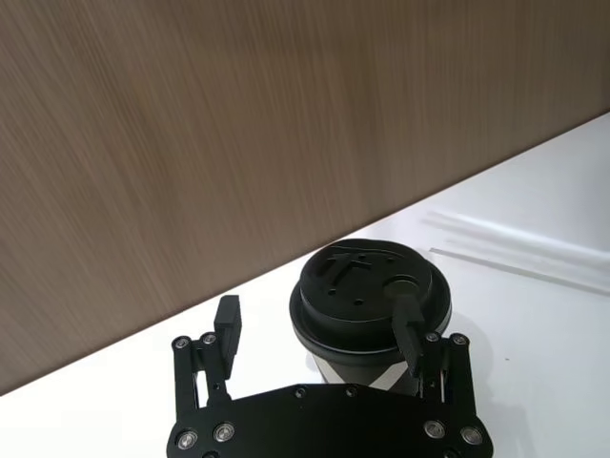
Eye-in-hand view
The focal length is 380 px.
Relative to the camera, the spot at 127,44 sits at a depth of 10.5 in.
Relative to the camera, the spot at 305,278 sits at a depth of 8.2 in.
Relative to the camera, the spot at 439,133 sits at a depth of 16.7 in.
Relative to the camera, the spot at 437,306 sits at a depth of 7.4 in.
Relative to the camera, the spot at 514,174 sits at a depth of 18.3 in.
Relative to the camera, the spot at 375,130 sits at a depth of 15.1 in.
